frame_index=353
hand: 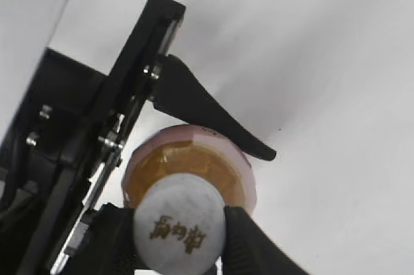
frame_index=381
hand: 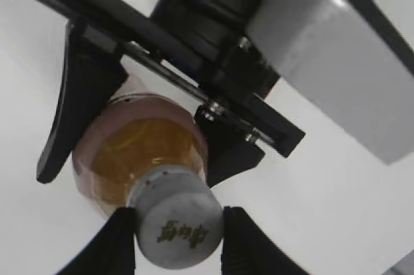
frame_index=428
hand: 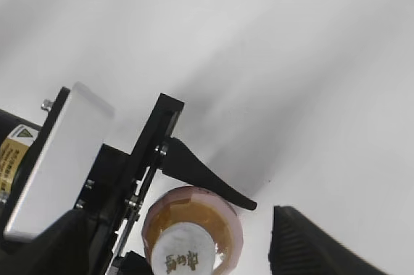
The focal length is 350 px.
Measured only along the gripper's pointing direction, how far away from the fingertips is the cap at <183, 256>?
3.0 centimeters

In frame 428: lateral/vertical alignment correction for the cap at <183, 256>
right: 0.2 centimeters; down: 3.4 centimeters

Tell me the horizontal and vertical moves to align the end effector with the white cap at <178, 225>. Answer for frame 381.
left: 0.1 centimeters; up: 0.9 centimeters

